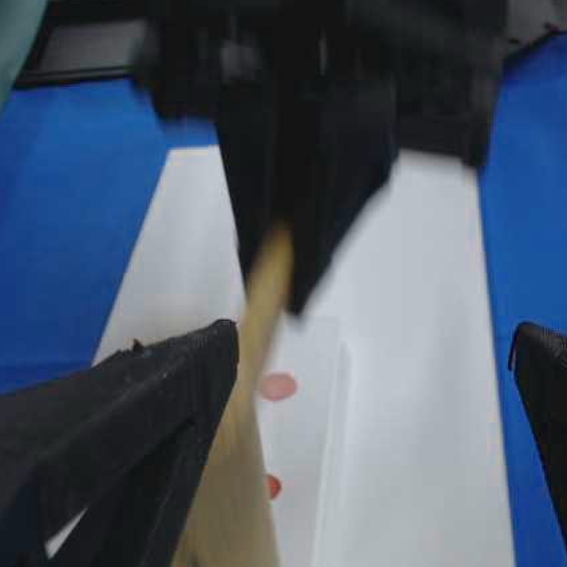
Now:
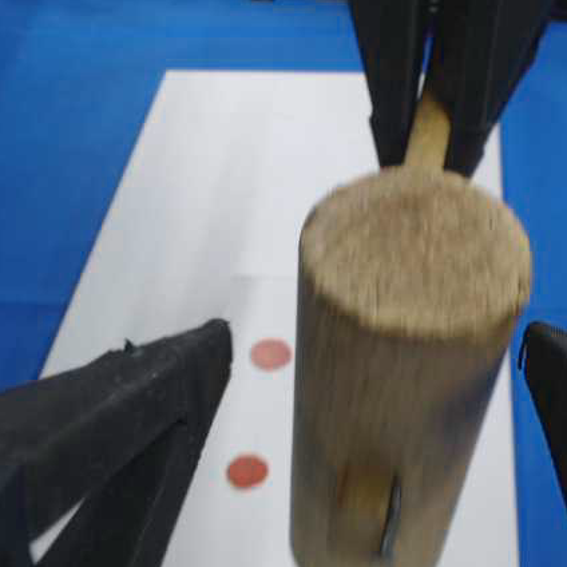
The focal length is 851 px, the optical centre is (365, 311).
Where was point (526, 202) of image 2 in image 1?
[505, 237]
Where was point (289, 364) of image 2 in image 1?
[295, 393]
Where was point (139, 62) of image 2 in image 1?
[145, 144]
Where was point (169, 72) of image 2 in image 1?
[172, 151]
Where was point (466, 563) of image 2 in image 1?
[468, 559]
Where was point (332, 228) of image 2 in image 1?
moved
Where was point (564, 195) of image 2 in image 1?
[540, 229]
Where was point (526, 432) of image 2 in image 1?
[517, 439]
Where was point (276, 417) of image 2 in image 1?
[286, 441]
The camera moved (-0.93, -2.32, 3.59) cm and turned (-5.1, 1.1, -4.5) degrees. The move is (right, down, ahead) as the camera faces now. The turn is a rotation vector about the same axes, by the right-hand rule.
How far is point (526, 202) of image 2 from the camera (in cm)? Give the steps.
Match in image 1: (505, 237)
Lens distortion: small
With the camera's turn undone = (505, 237) rotated by (5.1, -1.1, 4.5) degrees = (498, 171)
Parallax in y = 171 - 202 = -31 px
Pixels from centre = 171 - 311 = -140 px
Depth = (focal length * move down - pixels from centre * move ahead) / parallax = (851 * (-2.32) - (-140) * 3.59) / (-31) = (-1974.32 - (-502.6)) / (-31) = -1471.72 / (-31) = 47.5 cm
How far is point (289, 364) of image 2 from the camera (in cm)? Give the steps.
Match in image 1: (295, 393)
Lens distortion: small
With the camera's turn undone = (295, 393) rotated by (5.1, -1.1, 4.5) degrees = (276, 311)
Parallax in y = 311 - 364 = -53 px
Pixels from centre = 311 - 311 = 0 px
Depth = (focal length * move down - pixels from centre * move ahead) / parallax = (851 * (-2.32) - 0 * 3.59) / (-53) = (-1974.32 - 0) / (-53) = -1974.32 / (-53) = 37.3 cm
